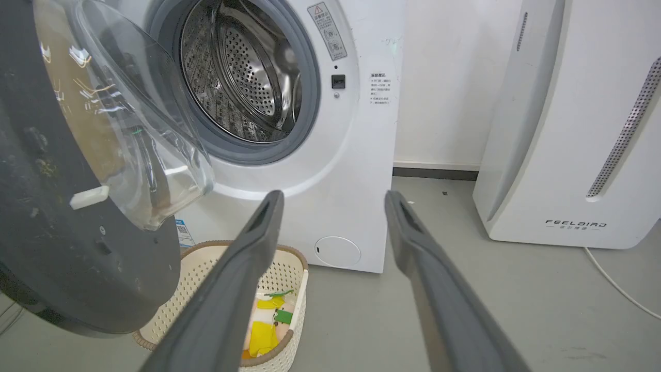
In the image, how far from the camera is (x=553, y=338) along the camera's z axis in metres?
0.496

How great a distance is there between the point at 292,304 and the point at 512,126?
2.122 feet

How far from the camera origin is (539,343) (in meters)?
0.492

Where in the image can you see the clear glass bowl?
(144, 128)

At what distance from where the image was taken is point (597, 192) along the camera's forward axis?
0.560 meters

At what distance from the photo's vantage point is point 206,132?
56.0 centimetres

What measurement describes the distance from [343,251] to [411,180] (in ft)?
1.801

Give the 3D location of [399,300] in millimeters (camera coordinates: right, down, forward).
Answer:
(169, 277, 599)

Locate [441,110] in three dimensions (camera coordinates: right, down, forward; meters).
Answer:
(0.390, -0.252, 0.878)

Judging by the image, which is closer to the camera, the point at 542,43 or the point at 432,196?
the point at 542,43

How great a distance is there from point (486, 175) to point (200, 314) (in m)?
0.845

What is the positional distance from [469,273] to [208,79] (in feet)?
2.994

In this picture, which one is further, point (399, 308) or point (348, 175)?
point (399, 308)

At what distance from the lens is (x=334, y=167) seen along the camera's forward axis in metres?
0.482

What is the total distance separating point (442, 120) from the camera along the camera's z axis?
0.894 metres

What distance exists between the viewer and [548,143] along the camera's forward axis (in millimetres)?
523

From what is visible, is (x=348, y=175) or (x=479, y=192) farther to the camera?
(x=479, y=192)

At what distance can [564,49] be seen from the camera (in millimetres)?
431
